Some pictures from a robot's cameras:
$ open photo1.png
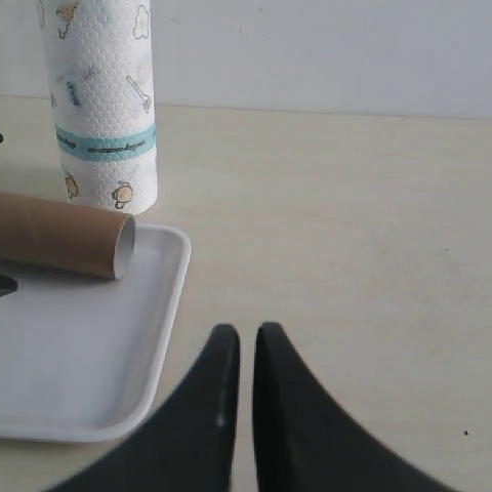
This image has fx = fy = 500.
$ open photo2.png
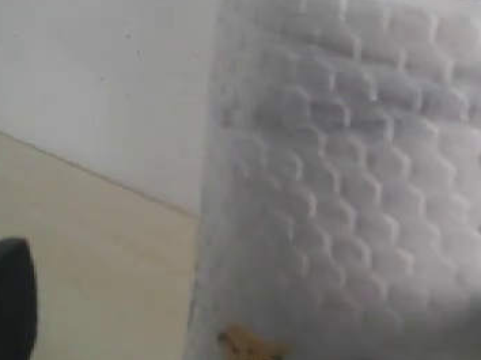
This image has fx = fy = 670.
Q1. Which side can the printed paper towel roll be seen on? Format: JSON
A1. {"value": "right"}

